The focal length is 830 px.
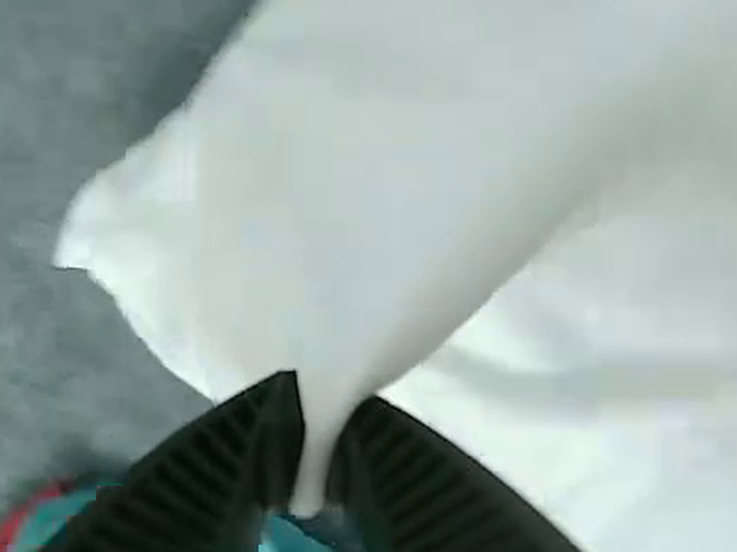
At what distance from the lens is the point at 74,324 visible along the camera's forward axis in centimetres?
25.5

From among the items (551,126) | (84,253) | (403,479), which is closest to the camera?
(403,479)

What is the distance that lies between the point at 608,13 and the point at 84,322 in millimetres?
172

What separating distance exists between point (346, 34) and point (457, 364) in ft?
0.293

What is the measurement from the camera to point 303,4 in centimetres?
20.8

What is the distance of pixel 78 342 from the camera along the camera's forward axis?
0.256m

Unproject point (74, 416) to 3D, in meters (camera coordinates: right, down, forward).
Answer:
(-0.092, 0.044, 0.262)

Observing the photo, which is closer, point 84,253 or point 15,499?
point 84,253

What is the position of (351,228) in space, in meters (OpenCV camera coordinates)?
(-0.004, -0.012, 0.210)

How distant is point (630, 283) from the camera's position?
207mm

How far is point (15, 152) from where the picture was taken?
0.246 metres

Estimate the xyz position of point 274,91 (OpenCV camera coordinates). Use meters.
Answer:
(-0.024, -0.047, 0.212)

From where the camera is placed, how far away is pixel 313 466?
0.408 ft

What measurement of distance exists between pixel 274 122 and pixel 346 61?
24 millimetres

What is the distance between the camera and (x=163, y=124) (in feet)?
0.767

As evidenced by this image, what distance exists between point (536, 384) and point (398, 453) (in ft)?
0.367

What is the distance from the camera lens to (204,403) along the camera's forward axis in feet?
0.827

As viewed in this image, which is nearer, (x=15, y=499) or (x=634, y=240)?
(x=634, y=240)

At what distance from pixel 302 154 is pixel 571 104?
6.7 centimetres

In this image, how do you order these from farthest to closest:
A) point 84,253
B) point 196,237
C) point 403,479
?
1. point 84,253
2. point 196,237
3. point 403,479

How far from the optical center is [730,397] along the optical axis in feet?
0.683

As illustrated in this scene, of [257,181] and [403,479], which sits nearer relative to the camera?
[403,479]

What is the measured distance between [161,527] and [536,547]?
4.2 cm
